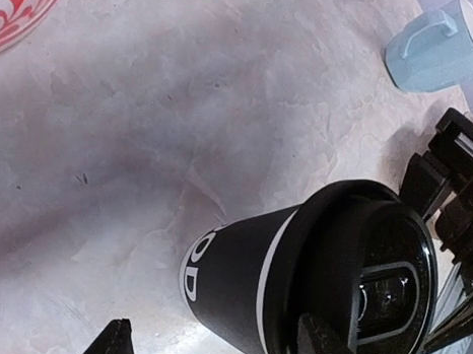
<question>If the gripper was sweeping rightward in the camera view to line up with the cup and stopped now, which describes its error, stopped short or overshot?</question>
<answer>stopped short</answer>
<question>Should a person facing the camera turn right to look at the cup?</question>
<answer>no</answer>
